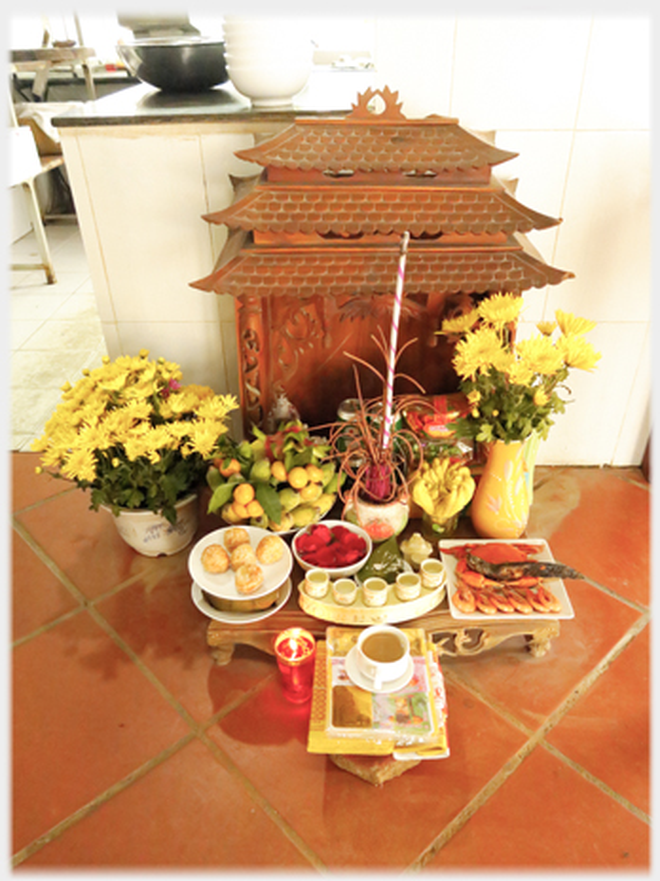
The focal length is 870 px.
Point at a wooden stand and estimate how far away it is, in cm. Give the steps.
Location: (431, 623)
Opposite edges: (207, 631), (556, 631)
Apparent size = 556 - 207 = 349 px
Actual size: about 50.7 cm
Depth = focal length * actual size / apparent size = 870 * 50.7 / 349 = 126.4 cm
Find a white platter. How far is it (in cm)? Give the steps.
Location: (507, 614)
Opposite edges: (444, 568), (569, 600)
Apparent size = sqrt((569 - 444)^2 + (600 - 568)^2) = 129 px
Actual size: about 19.3 cm
Depth = focal length * actual size / apparent size = 870 * 19.3 / 129 = 130.2 cm
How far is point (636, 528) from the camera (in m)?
1.562
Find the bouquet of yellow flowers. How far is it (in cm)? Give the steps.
Location: (135, 435)
Opposite edges: (33, 449), (236, 407)
Apparent size = sqrt((236 - 33)^2 + (449 - 407)^2) = 207 px
Actual size: about 32.5 cm
Depth = focal length * actual size / apparent size = 870 * 32.5 / 207 = 136.6 cm
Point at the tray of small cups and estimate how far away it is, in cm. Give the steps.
Location: (372, 597)
Opposite edges: (298, 600), (444, 591)
Apparent size = sqrt((444 - 298)^2 + (600 - 591)^2) = 146 px
Actual size: about 20.8 cm
Depth = focal length * actual size / apparent size = 870 * 20.8 / 146 = 123.9 cm
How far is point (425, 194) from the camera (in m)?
1.224
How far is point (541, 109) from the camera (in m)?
1.393
